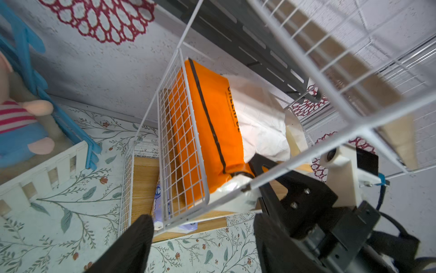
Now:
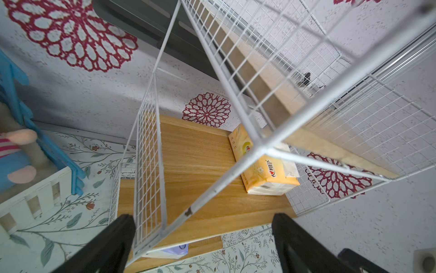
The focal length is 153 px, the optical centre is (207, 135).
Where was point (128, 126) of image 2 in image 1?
[138, 104]
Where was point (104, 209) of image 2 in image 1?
[117, 184]
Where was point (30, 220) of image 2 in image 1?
[48, 190]
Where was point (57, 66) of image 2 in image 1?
[68, 35]
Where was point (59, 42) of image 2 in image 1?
[71, 7]
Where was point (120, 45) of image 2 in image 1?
[136, 15]
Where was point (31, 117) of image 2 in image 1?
[46, 87]
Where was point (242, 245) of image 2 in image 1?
[244, 225]
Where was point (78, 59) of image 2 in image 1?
[90, 28]
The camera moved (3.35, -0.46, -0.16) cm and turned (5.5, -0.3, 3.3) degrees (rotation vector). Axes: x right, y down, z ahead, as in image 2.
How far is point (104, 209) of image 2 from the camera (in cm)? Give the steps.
Same point in image 1: (117, 184)
Lens distortion: small
Without the rotation = (117, 184) rotated by (-5.5, 0.3, -3.3) degrees = (118, 206)
Parallax in x = 118 − 104 = 14 px
Pixels from centre = 118 − 207 = -89 px
Depth = (focal length × move right − pixels from centre × move ahead) ÷ parallax = (153 × 3.35 − (-89) × (-0.16)) ÷ 14 = (512.55 − 14.24) ÷ 14 = 498.31 ÷ 14 = 35.6 cm
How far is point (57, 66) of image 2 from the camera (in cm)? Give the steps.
Same point in image 1: (68, 35)
Lens distortion: small, but non-square pixels can throw off triangulation
Estimated depth ≈ 33.4 cm
